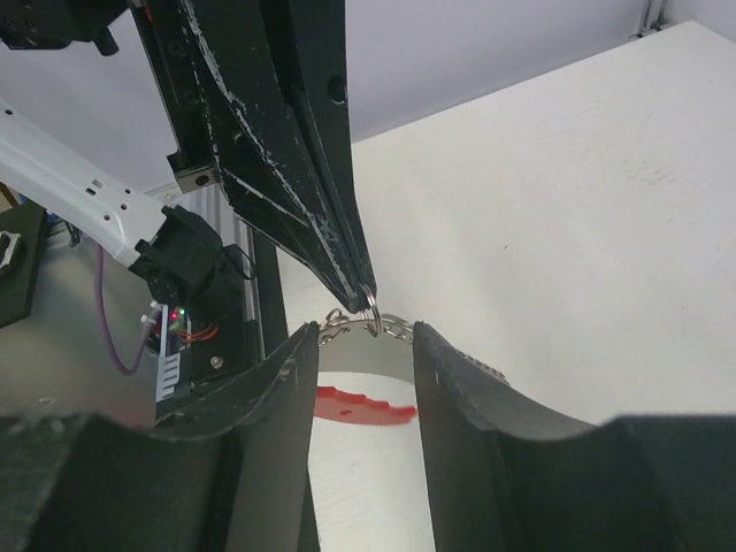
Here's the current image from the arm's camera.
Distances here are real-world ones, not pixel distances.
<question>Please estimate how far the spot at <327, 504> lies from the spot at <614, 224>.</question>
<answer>approx. 0.420 m</answer>
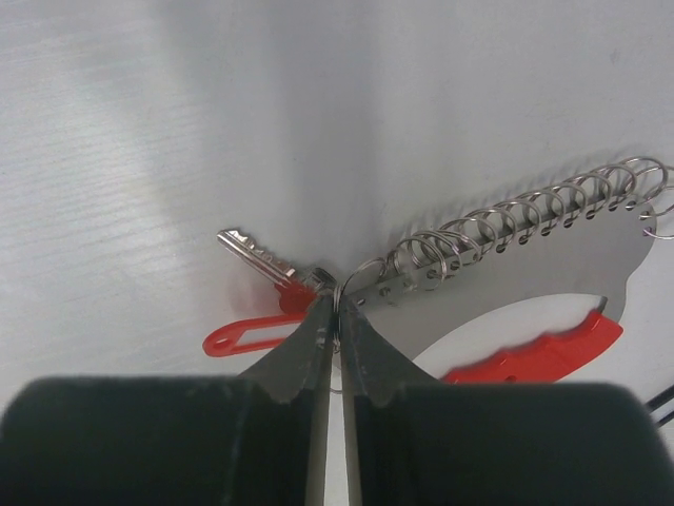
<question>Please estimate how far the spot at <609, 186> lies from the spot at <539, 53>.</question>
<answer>approx. 0.062 m</answer>
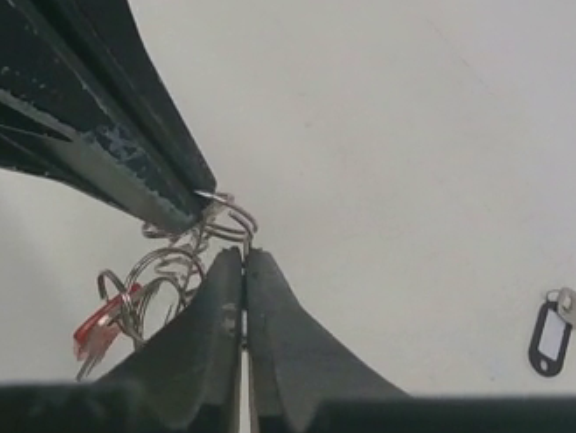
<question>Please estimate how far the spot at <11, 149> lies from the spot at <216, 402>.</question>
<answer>approx. 0.086 m</answer>
